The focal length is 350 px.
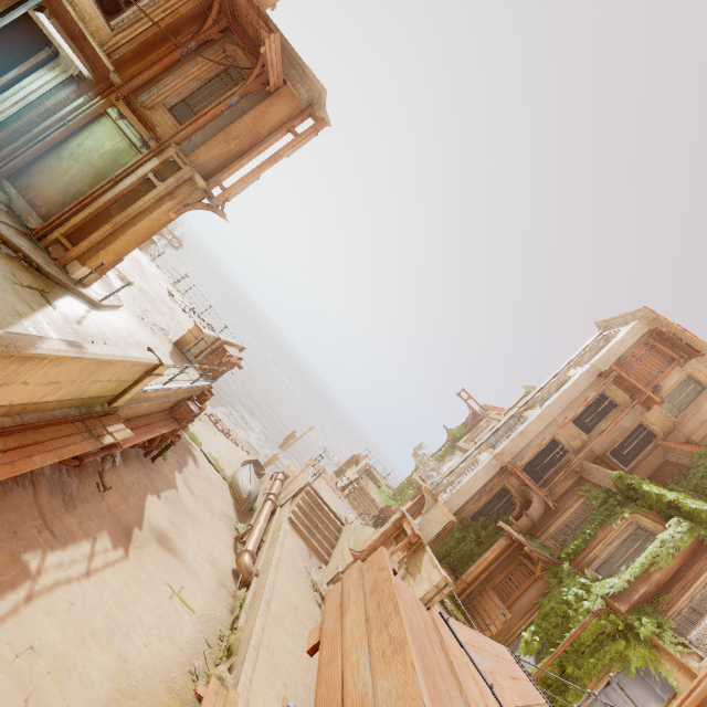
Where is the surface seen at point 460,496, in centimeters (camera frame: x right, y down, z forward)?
(567, 761, 1880)

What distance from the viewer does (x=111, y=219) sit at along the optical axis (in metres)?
9.92

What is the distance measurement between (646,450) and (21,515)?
2438 cm

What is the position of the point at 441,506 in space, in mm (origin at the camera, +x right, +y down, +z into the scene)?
(4627, 8061, 18625)

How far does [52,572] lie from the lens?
247 inches

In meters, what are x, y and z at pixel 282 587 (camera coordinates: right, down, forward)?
(-2.43, 7.96, 12.05)

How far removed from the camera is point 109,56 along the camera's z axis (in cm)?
930

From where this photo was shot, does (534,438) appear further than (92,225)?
Yes

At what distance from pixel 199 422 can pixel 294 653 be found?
1737cm

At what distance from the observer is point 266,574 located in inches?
477

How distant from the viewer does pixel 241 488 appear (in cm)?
1831

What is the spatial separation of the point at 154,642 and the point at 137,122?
12841mm

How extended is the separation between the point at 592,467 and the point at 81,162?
22.8 m

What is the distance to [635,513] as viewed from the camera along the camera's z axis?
14102 millimetres

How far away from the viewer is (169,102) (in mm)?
10711

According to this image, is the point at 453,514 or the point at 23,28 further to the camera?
the point at 453,514

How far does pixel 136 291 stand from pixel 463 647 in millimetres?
16555

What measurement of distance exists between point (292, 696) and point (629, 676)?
991 cm

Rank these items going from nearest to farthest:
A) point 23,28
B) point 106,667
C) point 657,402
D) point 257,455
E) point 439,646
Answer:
point 439,646 → point 106,667 → point 23,28 → point 657,402 → point 257,455

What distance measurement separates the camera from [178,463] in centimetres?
1528

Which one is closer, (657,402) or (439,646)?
(439,646)

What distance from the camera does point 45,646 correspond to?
211 inches

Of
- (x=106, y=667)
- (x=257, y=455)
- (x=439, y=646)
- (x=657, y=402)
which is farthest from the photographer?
(x=257, y=455)
